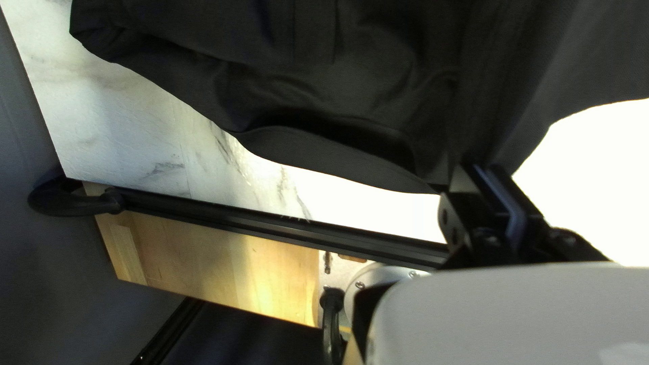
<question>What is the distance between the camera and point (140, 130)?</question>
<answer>approx. 0.348 meters</answer>
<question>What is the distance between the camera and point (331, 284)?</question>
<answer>approx. 0.385 meters</answer>
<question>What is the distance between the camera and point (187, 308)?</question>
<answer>approx. 0.720 meters</answer>
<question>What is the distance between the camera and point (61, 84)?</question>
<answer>approx. 0.346 meters</answer>
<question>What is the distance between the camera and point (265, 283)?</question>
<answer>approx. 0.422 meters</answer>
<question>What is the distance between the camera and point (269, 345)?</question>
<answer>approx. 0.672 meters</answer>
